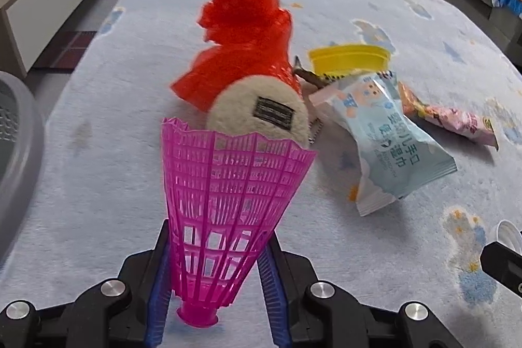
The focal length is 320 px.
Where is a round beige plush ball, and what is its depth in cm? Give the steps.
Position in the image: (264, 105)
Edges: (215, 100), (307, 115)
Span in pixels = √((307 - 215)² + (115 - 100)²) = 93 px
True span ≈ 6.1 cm
Distance = focal length × true span / span in pixels = 320 × 6.1 / 93 = 21.0 cm
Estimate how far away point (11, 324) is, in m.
0.056
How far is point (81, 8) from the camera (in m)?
1.308
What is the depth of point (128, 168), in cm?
21.2
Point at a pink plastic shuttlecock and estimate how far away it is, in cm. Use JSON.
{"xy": [230, 189], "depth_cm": 8.1}
